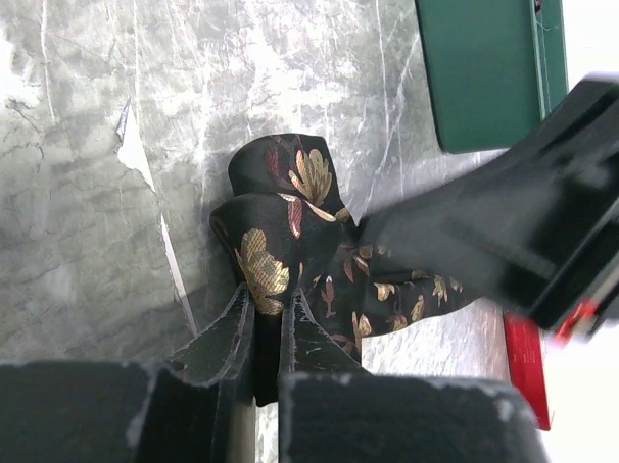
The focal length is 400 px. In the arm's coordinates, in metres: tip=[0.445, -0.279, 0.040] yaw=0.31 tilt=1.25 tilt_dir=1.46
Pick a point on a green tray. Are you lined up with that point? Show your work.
Green tray: pixel (494, 60)
Spot straight below the gripper: (233, 295)
Offset right in the image ~ 0.203 m
Offset up in the image ~ 0.190 m
Image right, in the arm's axes = (cos(yaw), sin(yaw)) = (cos(0.31), sin(0.31)) = (0.952, 0.305)
Image up, in the arm's axes = (-sin(yaw), cos(yaw)) = (-0.305, 0.952)
Move = offset right * image right + offset up * image up = 0.203 * (0.952, 0.305) + 0.190 * (-0.305, 0.952) = (0.135, 0.243) m
Goal = tip + move = (0.445, -0.279) + (0.135, 0.243) = (0.580, -0.036) m
Length of the move = sqrt(0.135**2 + 0.243**2) = 0.278 m
Lined up (within 0.02 m)? 0.278 >= 0.02, so no
